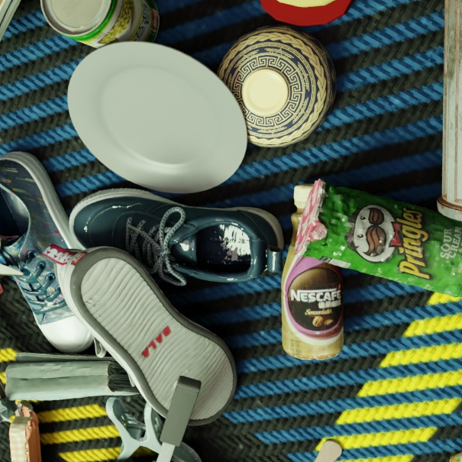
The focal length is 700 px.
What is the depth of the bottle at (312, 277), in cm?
67.8
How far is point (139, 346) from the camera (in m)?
0.675
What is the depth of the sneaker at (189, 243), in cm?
69.7
